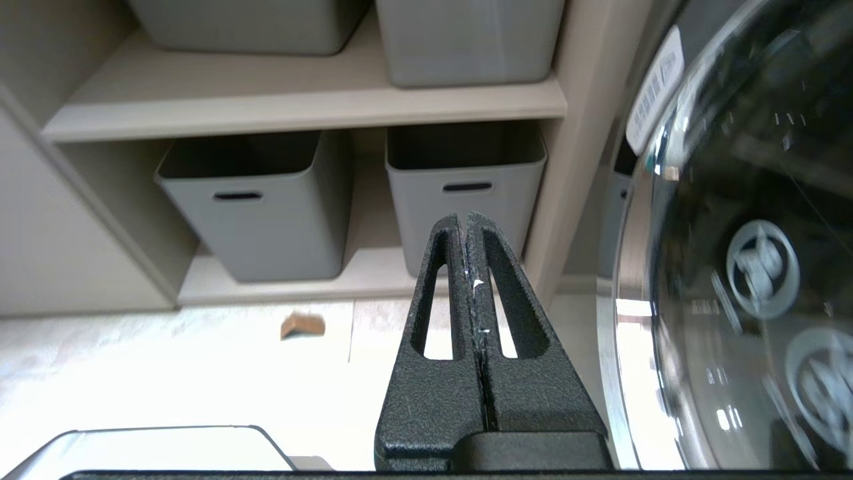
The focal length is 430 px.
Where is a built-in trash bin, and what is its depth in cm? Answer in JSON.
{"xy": [466, 157], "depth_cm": 97.0}
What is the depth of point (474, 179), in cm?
68.6
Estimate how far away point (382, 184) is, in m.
1.071
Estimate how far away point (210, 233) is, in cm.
77.2
